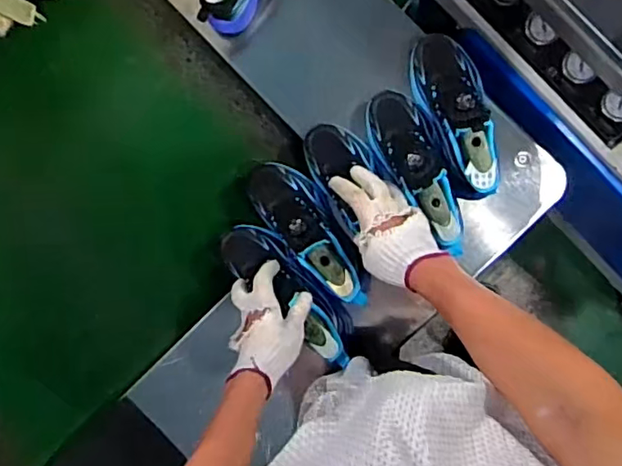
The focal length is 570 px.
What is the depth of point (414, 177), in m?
0.724
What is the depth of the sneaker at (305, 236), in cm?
78.4
